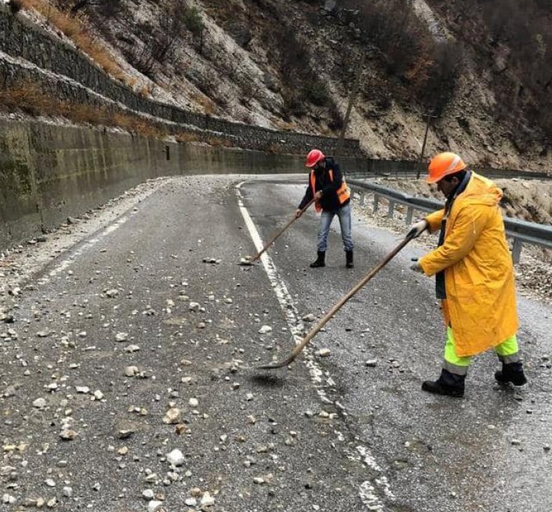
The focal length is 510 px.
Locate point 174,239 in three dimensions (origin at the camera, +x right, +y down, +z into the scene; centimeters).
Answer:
(-192, -32, 958)

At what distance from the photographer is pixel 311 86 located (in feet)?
168

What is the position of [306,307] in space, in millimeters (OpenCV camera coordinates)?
(370, 615, 6154)

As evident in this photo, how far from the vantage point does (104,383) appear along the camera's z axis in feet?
13.4

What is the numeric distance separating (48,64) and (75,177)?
361 cm

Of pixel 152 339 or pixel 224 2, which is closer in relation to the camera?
pixel 152 339

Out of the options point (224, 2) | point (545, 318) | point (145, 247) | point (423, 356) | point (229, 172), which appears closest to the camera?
point (423, 356)

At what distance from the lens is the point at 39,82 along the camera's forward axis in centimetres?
1088

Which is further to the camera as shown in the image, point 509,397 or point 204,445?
point 509,397

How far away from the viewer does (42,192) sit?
941 cm

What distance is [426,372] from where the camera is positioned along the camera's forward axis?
15.1 ft

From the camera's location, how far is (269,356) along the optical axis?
4.75m

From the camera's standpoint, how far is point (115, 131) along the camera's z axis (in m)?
16.0

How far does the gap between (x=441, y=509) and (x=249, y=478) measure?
1.10 metres

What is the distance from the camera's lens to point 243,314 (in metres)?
5.79

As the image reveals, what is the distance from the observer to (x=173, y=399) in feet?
12.8

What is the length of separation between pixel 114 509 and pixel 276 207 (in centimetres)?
1316

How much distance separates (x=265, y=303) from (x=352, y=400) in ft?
7.72

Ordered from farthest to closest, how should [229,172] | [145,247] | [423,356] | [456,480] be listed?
[229,172] > [145,247] > [423,356] > [456,480]

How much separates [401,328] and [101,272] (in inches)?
161

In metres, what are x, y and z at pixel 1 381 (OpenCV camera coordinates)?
(-2.14, 0.98, 3.99)

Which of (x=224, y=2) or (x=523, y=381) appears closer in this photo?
(x=523, y=381)

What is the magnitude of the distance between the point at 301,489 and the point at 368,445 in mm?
666
